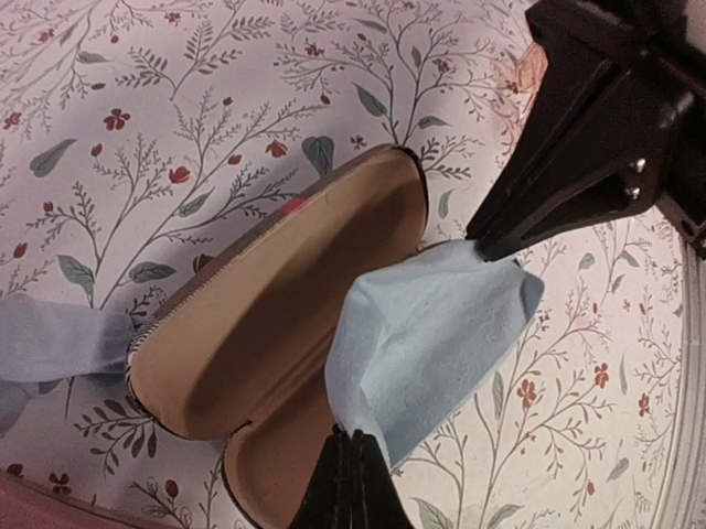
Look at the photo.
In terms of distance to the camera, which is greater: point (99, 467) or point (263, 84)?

The more distant is point (263, 84).

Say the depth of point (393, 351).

About 11.3 cm.

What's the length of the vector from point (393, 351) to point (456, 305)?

About 2.9 cm apart.

